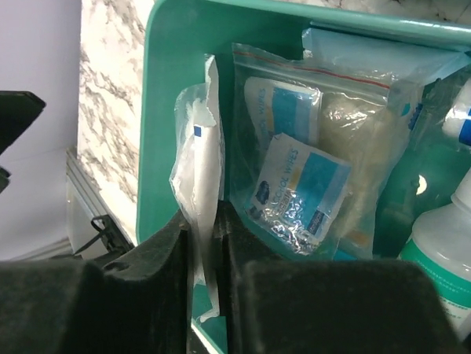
Q: Need the left-right offset of the white bottle at pixel (x=443, y=240) wrt the fingertips.
A) left by 0.111 metres
B) right by 0.111 metres
A: B
Q: Quick one: fingertip distance to the thin white packet at pixel (x=198, y=165)?
A) 0.064 metres
B) 0.043 metres
A: B
